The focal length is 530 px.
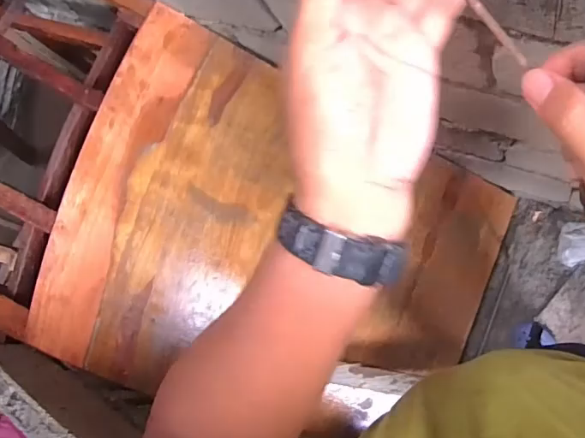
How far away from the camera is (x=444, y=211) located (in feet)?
4.573

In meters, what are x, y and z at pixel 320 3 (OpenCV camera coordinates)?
(0.009, -0.102, 0.240)

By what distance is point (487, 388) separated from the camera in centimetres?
38.1

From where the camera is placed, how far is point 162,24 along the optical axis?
1123 millimetres

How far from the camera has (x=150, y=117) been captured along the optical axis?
3.737 ft

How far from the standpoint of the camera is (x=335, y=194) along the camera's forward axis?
0.263m

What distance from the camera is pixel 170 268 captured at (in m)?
1.179

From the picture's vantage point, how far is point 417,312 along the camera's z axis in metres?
1.430

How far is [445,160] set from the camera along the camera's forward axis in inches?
51.80

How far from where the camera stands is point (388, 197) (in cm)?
27.2
